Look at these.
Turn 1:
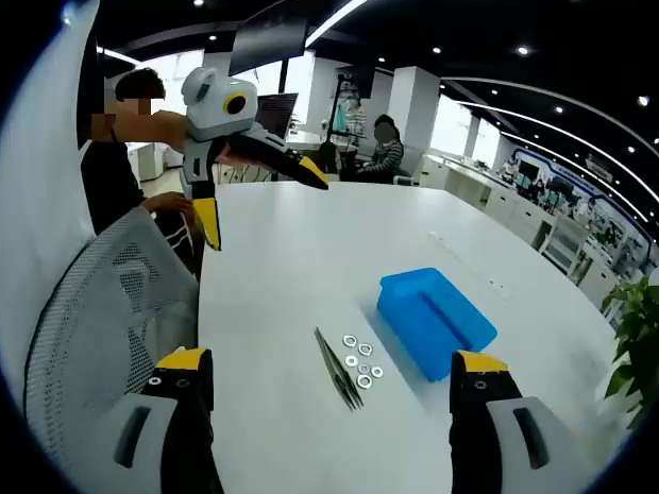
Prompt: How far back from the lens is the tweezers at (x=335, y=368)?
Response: 24.1 cm

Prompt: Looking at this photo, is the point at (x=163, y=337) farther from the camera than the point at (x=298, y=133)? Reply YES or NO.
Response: NO

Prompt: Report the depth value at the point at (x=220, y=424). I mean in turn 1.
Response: 15.4 cm

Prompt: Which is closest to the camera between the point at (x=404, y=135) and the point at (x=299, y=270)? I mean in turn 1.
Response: the point at (x=299, y=270)

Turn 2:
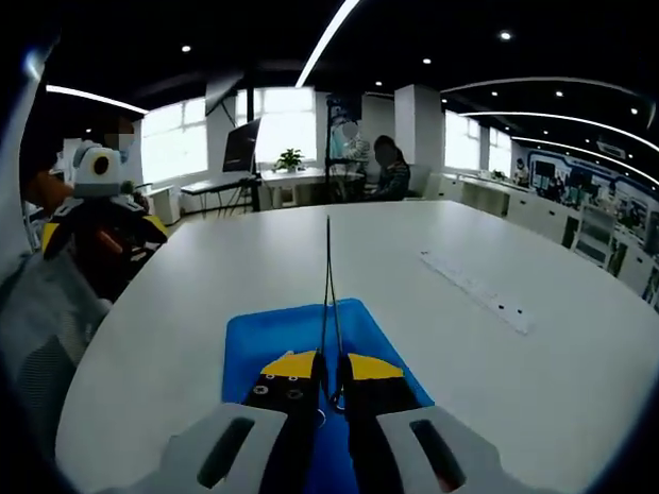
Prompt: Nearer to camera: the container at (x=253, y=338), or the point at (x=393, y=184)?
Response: the container at (x=253, y=338)

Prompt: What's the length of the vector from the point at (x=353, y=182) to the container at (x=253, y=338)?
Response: 234.9 cm

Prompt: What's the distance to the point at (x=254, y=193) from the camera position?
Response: 100.2 cm

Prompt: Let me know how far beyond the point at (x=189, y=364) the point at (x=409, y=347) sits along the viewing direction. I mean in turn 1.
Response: 18.8 cm

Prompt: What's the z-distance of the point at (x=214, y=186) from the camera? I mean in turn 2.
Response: 73.3 cm

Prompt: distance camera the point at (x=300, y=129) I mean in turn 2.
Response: 400.3 cm

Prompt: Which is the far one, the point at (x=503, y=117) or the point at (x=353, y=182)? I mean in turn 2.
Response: the point at (x=503, y=117)

